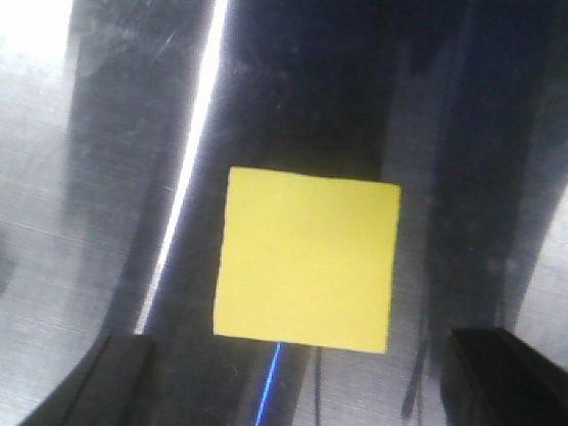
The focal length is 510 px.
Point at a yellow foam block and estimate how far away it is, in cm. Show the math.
Position in the image: (305, 273)
Edge pixels: (222, 250), (391, 269)
Size in the image = √((391 - 222)² + (269 - 250)²) = 170 px
Real size ≈ 6.0 cm
Distance = focal length × real size / size in the image = 510 × 6.0 / 170 = 18.0 cm
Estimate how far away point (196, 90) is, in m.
0.240
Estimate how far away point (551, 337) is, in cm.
23.1
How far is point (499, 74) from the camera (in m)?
0.237
